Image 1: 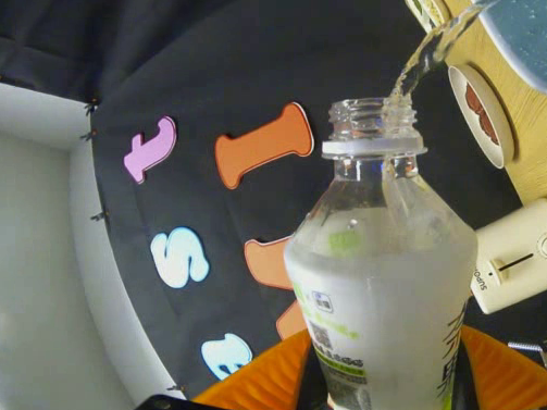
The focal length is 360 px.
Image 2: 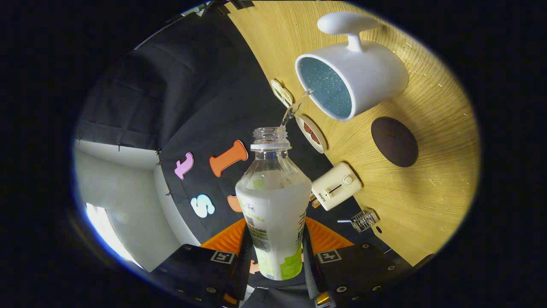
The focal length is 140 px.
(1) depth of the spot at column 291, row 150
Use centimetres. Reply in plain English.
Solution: From where the picture was taken, the spot at column 291, row 150 is about 72.6 cm away.
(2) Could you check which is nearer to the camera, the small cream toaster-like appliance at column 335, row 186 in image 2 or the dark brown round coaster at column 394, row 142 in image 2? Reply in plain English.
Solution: Between the small cream toaster-like appliance at column 335, row 186 in image 2 and the dark brown round coaster at column 394, row 142 in image 2, the one more in the foreground is the dark brown round coaster.
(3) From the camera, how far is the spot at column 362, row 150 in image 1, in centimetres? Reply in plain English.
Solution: From where the picture was taken, the spot at column 362, row 150 in image 1 is about 9.2 cm away.
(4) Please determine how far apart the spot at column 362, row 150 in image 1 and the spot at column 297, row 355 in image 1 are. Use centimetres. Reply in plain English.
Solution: Going straight from the spot at column 362, row 150 in image 1 to the spot at column 297, row 355 in image 1 covers 8.7 cm.
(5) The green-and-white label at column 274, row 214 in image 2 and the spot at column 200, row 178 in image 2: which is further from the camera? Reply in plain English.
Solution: In terms of distance to the camera, between the green-and-white label at column 274, row 214 in image 2 and the spot at column 200, row 178 in image 2 the larger belongs to the spot at column 200, row 178 in image 2.
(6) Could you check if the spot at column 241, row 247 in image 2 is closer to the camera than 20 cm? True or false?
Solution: true
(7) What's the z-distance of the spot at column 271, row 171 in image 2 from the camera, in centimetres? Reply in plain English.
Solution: In camera coordinates, the spot at column 271, row 171 in image 2 has a depth of 9.6 cm.
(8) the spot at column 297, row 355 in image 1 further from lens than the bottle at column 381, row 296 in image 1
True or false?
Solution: true
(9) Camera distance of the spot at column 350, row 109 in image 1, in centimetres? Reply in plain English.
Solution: The distance from the camera to the spot at column 350, row 109 in image 1 is 9.4 cm.
